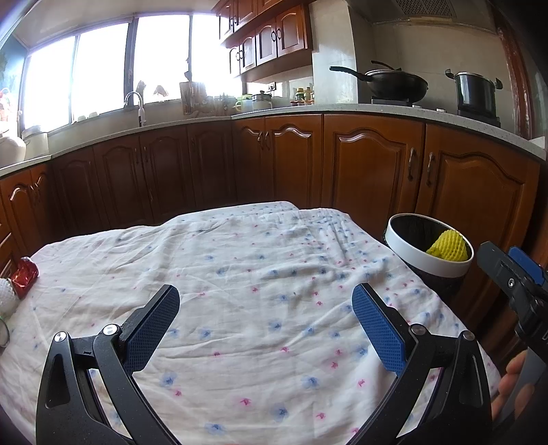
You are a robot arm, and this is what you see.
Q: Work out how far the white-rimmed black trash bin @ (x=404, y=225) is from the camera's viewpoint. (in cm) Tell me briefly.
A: The depth of the white-rimmed black trash bin @ (x=404, y=225) is 40.4cm.
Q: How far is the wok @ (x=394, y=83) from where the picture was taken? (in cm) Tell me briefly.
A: Looking through the camera, the wok @ (x=394, y=83) is about 63.0cm away.
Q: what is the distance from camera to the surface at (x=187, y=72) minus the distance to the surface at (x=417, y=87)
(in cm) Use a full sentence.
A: Relative to the camera, the surface at (x=187, y=72) is deeper than the surface at (x=417, y=87) by 89.8cm.
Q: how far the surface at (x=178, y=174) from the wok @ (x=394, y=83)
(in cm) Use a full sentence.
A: Taking depth into account, the surface at (x=178, y=174) and the wok @ (x=394, y=83) are 147.1cm apart.
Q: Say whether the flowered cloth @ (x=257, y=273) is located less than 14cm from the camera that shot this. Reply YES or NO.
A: NO
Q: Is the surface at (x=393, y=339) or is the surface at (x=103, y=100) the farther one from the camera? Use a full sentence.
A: Of the surface at (x=393, y=339) and the surface at (x=103, y=100), the more remote from the camera is the surface at (x=103, y=100).
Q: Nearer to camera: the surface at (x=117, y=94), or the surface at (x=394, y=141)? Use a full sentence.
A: Of the surface at (x=117, y=94) and the surface at (x=394, y=141), the shallower in depth is the surface at (x=394, y=141).
